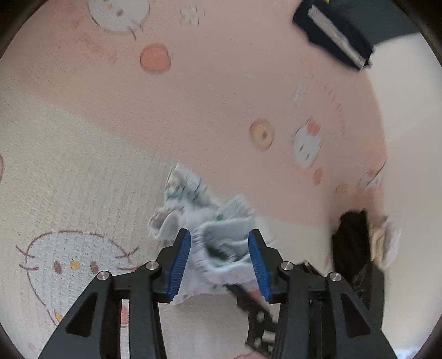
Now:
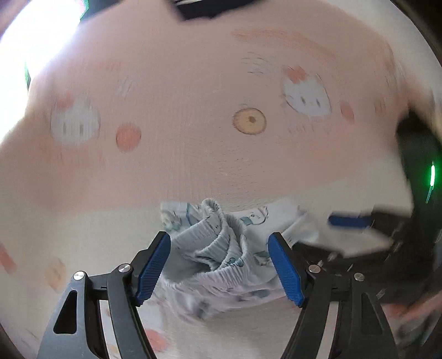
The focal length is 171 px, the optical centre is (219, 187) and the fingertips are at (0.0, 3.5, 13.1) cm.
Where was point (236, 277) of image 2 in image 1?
[240, 273]
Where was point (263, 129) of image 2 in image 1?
[266, 148]
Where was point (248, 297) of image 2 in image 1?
[219, 287]
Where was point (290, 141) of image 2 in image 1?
[275, 170]
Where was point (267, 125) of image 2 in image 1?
[270, 147]
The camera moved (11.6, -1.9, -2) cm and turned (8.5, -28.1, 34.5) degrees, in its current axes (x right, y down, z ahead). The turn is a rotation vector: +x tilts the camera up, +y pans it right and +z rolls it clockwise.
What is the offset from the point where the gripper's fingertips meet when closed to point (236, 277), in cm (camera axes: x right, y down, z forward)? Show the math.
In image 1: (240, 273)
Lens distortion: large, but it mostly cancels out here
With the camera's turn undone = (240, 273) rotated by (-8.5, 28.1, -34.5) degrees = (424, 270)
Parallax in x = 424 - 236 = 188 px
Pixels from centre = 424 - 219 = 205 px
Depth = (focal length * move right - pixels from centre * move ahead) / parallax = (171 * 11.6 - 205 * (-2)) / 188 = (1983.6 - (-410)) / 188 = 2393.6 / 188 = 12.7 cm
Right of the camera ~ 1.5 cm
Down from the camera ~ 7.4 cm
Offset = (right, down, depth) - fingertips = (1.5, 7.4, 12.7) - (0.0, 3.5, 13.1) = (1.5, 3.9, -0.4) cm
Would the fingertips close on that exact spot? no
